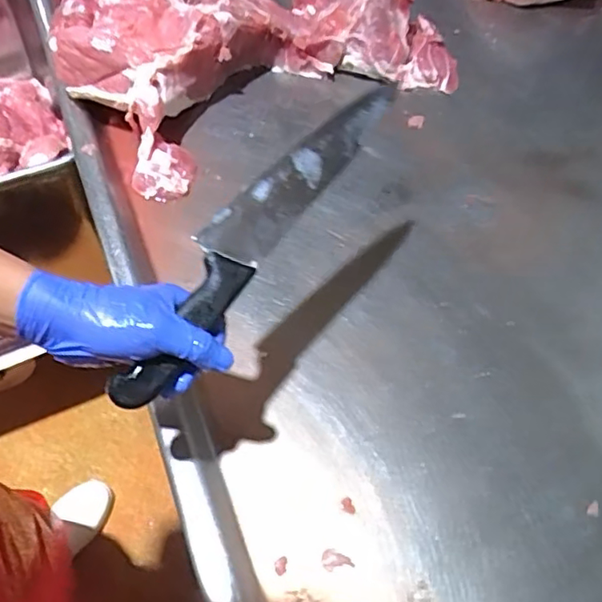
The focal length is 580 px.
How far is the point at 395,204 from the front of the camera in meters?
0.711

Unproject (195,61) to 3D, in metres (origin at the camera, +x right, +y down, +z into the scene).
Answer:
(-0.131, -0.298, 0.722)

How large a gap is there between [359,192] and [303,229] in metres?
0.090

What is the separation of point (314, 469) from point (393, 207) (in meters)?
0.337

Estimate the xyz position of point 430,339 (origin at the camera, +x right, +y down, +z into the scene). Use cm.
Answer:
(13.7, 4.0, 61.5)

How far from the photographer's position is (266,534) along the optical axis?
0.494 m

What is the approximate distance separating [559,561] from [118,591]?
941 mm

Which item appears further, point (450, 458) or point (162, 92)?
point (162, 92)

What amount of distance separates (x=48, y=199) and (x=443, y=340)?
63.7 centimetres

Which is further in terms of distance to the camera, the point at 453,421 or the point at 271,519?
the point at 453,421

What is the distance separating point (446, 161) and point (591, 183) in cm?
18.9

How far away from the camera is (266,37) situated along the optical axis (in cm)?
78.7

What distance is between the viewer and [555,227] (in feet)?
2.319

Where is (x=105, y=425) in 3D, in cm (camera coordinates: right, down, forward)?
(-44.8, 28.5, 132.7)

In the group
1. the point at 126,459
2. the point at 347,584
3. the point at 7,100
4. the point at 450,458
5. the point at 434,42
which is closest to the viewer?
the point at 347,584

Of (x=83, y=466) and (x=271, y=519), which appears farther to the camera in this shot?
(x=83, y=466)

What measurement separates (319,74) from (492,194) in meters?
0.302

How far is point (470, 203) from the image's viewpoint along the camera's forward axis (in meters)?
0.721

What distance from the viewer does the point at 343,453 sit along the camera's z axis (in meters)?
0.540

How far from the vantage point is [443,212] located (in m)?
0.711

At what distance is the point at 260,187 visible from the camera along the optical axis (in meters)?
0.466

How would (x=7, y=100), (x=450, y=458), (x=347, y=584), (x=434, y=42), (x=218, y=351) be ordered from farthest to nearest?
1. (x=7, y=100)
2. (x=434, y=42)
3. (x=450, y=458)
4. (x=347, y=584)
5. (x=218, y=351)

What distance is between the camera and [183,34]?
709 mm
